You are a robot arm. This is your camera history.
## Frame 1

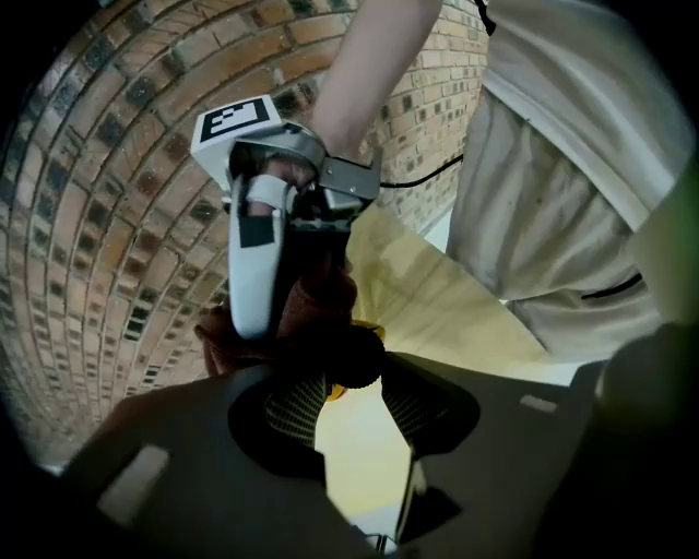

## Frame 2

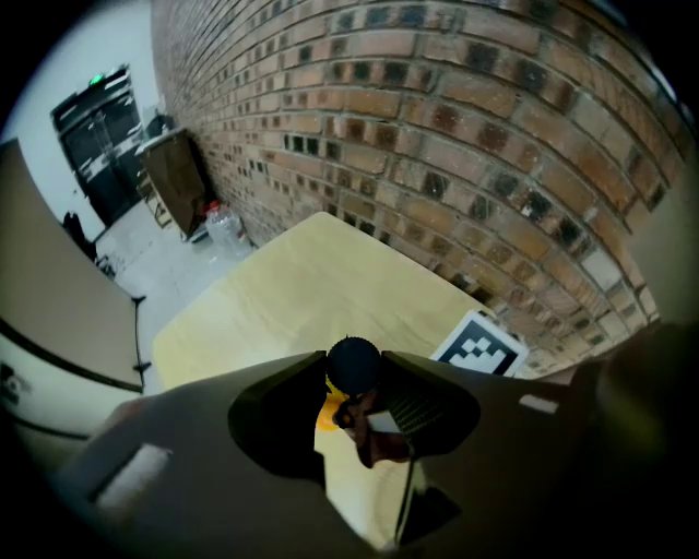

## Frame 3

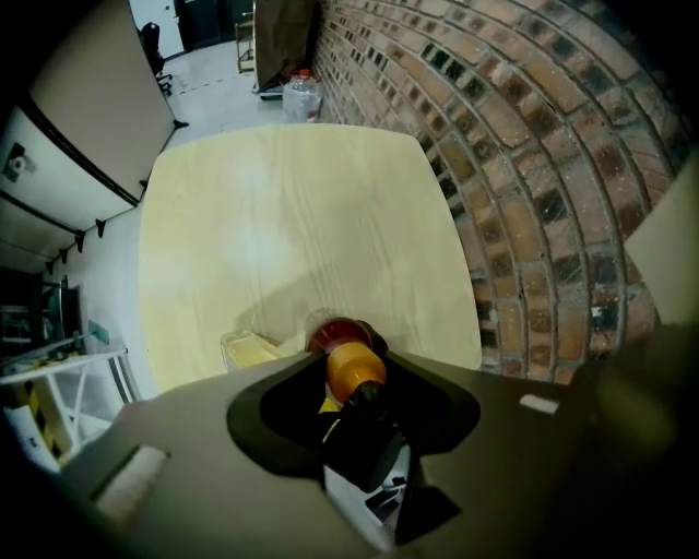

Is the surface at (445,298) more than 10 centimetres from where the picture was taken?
yes
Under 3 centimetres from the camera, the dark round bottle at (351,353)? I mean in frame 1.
no
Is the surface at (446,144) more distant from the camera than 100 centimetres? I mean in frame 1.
no
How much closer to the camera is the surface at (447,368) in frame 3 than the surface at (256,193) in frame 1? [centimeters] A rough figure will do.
4 centimetres
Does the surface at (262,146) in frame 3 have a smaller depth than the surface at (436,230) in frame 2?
yes
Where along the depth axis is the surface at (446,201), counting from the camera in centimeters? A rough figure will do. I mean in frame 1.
approx. 101 centimetres
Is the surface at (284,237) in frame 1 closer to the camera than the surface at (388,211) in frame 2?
yes
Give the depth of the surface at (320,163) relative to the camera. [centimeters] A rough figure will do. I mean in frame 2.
approx. 40 centimetres
